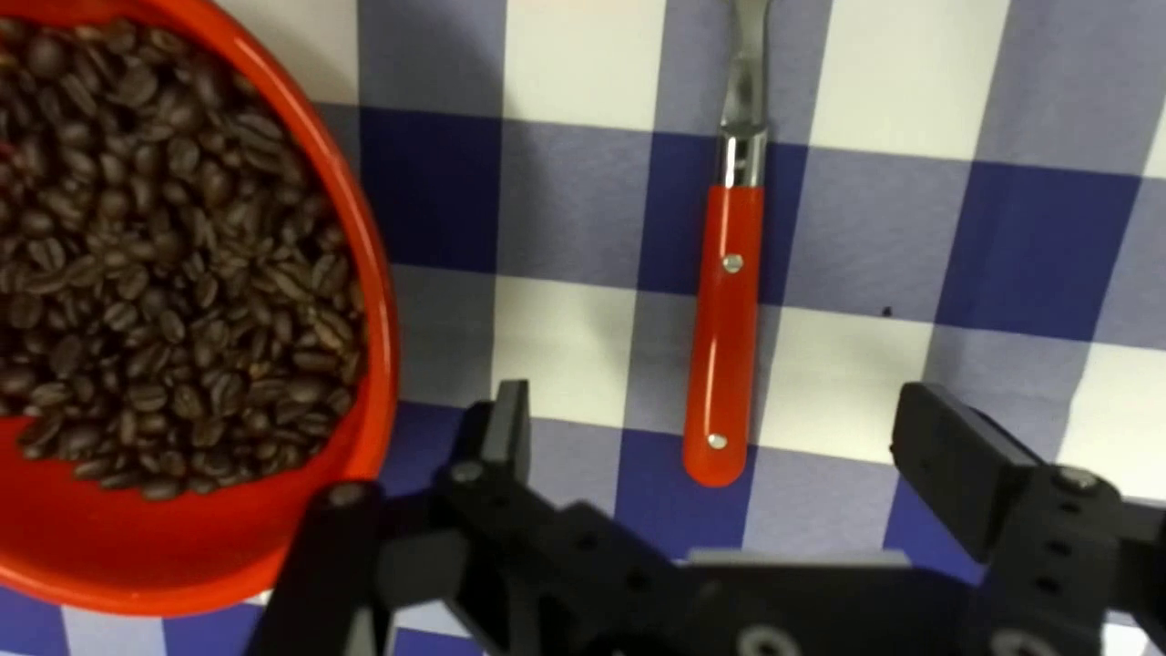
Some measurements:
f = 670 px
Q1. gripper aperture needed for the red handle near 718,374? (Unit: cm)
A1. Looks like 1.6 cm.

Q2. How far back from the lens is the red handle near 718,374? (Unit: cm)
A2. 18.6 cm or so.

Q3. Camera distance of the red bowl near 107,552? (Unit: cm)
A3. Roughly 19.1 cm.

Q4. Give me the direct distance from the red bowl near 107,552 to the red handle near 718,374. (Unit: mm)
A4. approx 181 mm

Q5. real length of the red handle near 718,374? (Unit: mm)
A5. 86 mm.

